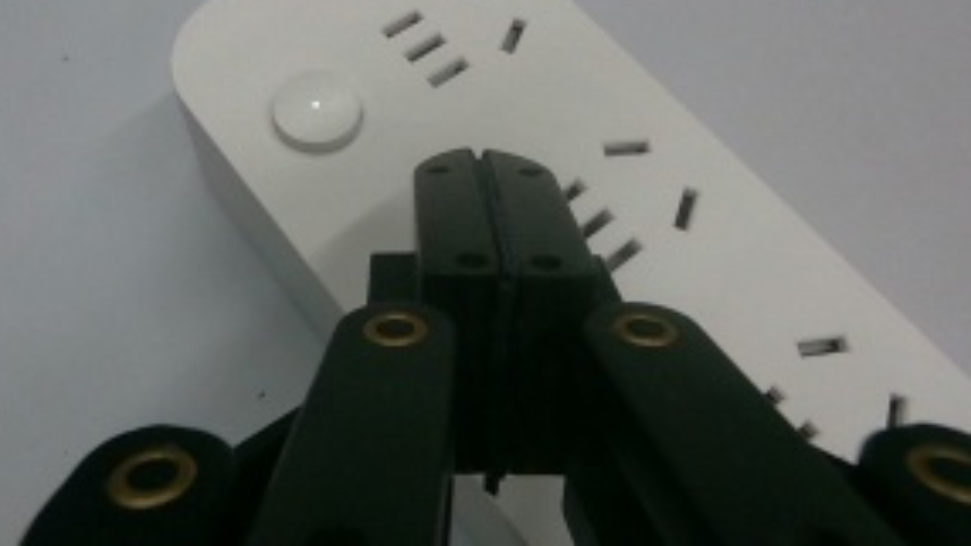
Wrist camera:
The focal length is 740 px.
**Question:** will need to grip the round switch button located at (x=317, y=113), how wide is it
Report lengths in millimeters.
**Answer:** Approximately 14mm.

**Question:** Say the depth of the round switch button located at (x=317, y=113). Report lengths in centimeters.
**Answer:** Approximately 11.9cm.

